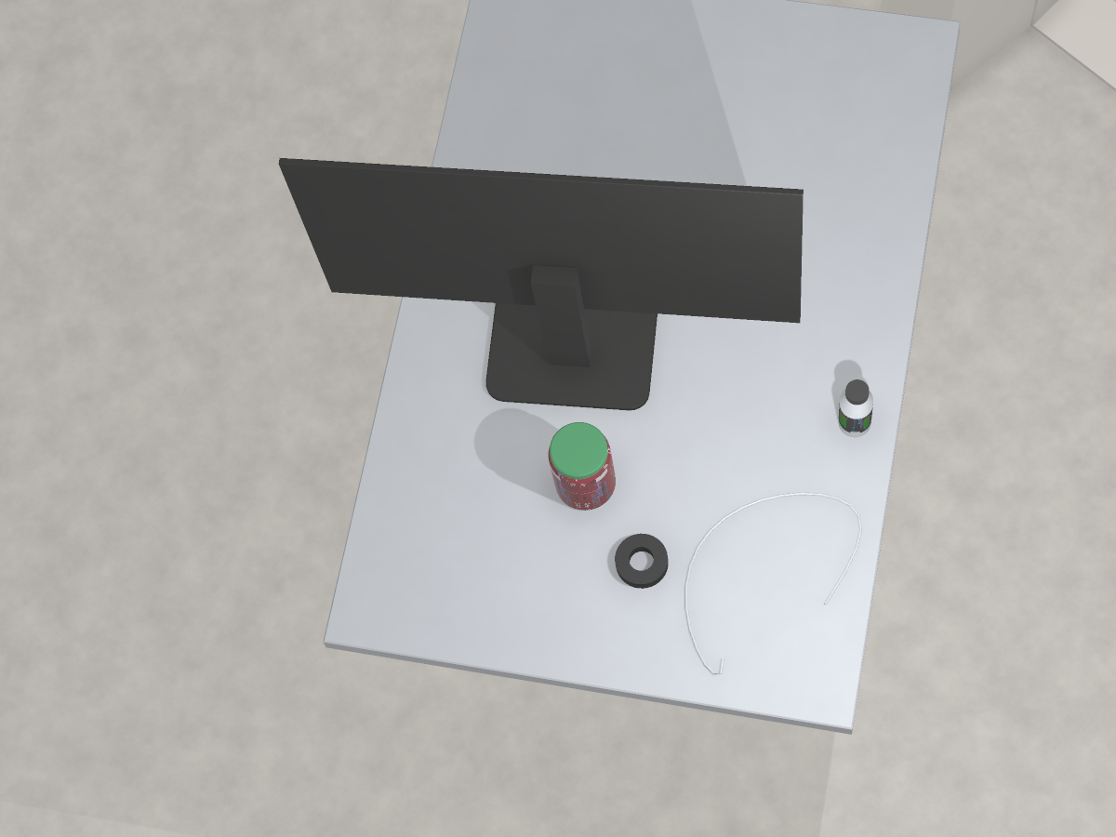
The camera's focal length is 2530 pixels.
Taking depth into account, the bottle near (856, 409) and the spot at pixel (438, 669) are 1.1 m apart.
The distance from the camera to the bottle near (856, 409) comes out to 3.2 m.
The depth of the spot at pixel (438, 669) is 4.1 m.
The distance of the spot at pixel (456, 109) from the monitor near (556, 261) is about 0.5 m.
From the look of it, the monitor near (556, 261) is 3.1 m from the camera.
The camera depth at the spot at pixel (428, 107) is 4.5 m.
